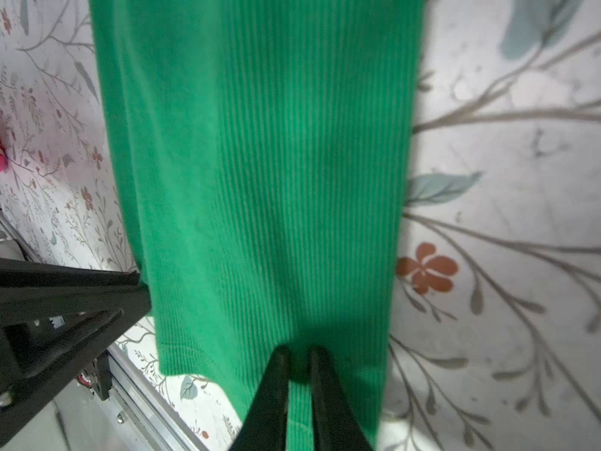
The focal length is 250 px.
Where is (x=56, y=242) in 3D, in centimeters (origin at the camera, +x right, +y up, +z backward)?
(-27.1, -1.7, -28.0)

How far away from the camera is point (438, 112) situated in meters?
0.063

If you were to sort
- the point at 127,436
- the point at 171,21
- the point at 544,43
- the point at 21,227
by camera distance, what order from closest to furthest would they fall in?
the point at 544,43 < the point at 171,21 < the point at 127,436 < the point at 21,227

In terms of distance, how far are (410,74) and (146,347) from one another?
24.2 centimetres

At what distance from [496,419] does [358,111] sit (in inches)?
3.58

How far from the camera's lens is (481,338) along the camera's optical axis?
0.229 feet

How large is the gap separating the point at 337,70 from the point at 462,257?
58 millimetres

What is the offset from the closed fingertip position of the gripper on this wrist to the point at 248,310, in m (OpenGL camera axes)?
(-0.019, 0.018, -0.001)

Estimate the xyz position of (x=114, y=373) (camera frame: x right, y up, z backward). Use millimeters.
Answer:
(-197, -145, -270)

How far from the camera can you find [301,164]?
77 millimetres

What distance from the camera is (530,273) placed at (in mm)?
61

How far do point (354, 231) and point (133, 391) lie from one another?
0.937 feet

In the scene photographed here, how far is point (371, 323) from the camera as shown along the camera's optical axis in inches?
3.32

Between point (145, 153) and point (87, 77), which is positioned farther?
point (87, 77)

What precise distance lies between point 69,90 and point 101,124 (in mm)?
45

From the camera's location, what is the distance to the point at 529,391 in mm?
67

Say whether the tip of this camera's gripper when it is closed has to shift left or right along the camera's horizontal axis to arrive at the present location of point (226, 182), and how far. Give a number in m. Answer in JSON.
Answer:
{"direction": "left", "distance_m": 0.024}

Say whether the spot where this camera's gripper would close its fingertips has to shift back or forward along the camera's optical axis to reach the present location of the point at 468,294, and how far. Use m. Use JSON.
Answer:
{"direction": "back", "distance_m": 0.027}

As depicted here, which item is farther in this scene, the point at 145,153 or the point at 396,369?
the point at 145,153

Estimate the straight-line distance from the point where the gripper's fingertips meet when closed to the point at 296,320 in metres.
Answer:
0.017

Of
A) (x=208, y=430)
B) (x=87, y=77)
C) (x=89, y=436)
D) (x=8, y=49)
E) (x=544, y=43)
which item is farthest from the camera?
(x=89, y=436)

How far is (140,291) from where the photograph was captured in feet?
0.496

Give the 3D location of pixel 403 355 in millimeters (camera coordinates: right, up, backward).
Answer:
(34, -40, -84)

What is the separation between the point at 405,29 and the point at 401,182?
0.036m

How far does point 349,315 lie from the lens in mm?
86

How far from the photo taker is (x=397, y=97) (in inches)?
2.60

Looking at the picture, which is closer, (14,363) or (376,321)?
(376,321)
